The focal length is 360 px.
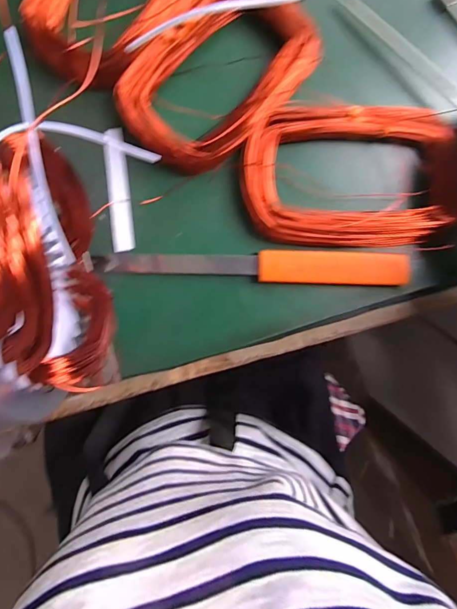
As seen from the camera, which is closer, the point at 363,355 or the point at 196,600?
the point at 196,600

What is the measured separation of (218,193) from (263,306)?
0.104 metres

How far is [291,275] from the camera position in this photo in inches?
12.35

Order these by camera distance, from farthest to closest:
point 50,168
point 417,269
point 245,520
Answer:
point 417,269 → point 245,520 → point 50,168

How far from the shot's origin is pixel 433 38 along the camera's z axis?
31.5 centimetres

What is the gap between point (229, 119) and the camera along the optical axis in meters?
0.291

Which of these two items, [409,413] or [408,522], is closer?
[409,413]

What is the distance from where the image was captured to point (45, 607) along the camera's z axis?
0.754 ft

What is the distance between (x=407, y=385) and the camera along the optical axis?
2.888 feet

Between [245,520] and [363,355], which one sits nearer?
[245,520]

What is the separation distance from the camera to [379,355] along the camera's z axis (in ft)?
3.174

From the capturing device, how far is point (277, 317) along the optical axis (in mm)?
323

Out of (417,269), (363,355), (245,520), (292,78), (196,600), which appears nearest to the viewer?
(196,600)

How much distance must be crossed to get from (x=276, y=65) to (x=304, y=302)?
20.3 cm

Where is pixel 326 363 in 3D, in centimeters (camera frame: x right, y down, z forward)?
(28.3, 14.7, 121.4)

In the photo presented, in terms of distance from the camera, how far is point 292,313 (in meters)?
0.324

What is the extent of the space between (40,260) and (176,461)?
0.806 feet

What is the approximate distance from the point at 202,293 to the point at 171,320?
3.5 cm

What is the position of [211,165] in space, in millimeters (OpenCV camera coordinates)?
(-15, -125, 298)

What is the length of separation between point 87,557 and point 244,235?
0.241 m

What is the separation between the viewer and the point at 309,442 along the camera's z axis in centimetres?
46.2

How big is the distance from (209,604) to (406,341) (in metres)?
0.702

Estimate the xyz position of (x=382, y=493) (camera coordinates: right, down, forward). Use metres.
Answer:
(0.380, 0.453, 1.130)
